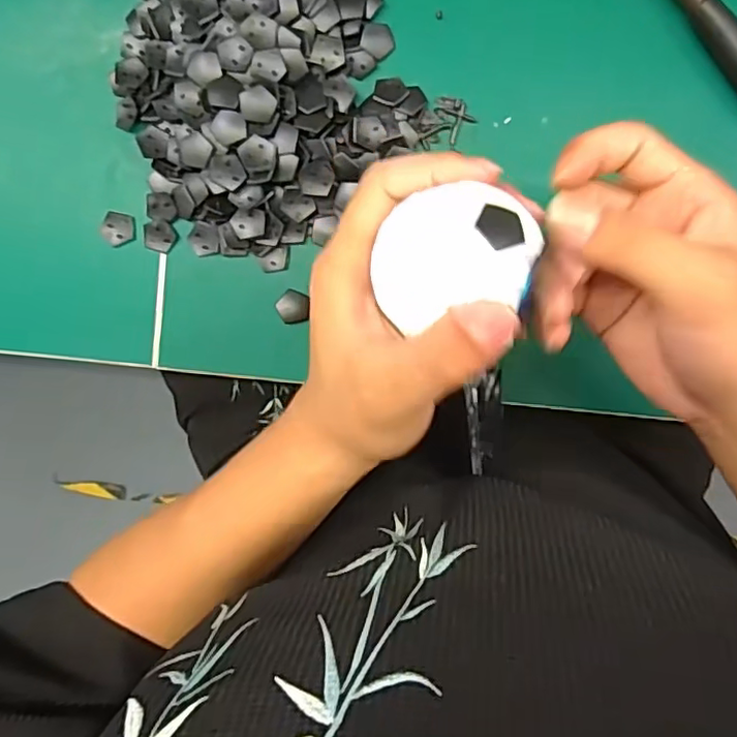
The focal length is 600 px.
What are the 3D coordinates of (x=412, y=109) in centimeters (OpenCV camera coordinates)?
(2.5, -14.5, 32.1)

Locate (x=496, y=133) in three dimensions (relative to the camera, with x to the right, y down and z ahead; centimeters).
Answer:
(7.2, -13.3, 32.3)

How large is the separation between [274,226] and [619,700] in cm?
26.5

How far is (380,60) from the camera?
32.1 cm

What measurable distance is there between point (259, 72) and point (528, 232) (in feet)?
0.623

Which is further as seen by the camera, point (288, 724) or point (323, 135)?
point (323, 135)

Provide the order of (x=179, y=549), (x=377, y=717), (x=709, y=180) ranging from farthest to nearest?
(x=179, y=549)
(x=709, y=180)
(x=377, y=717)

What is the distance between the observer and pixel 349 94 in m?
0.322

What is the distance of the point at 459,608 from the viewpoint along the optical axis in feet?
0.706

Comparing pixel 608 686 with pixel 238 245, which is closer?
pixel 608 686

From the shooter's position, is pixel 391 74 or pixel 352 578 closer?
pixel 352 578

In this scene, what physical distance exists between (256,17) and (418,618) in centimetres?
29.4

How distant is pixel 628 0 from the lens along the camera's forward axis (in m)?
0.301

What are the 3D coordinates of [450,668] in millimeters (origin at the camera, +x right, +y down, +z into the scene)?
(26, 91, 194)

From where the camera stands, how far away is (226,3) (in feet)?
1.006

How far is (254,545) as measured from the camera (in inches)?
10.96

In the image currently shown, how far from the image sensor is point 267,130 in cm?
31.3

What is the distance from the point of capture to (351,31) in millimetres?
316

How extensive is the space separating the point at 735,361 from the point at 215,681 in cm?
20.3

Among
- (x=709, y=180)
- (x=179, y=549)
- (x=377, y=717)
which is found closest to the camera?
(x=377, y=717)

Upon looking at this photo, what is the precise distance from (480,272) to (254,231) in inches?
6.91

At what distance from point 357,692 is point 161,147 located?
0.276 metres

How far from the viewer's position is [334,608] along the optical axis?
22.4 cm
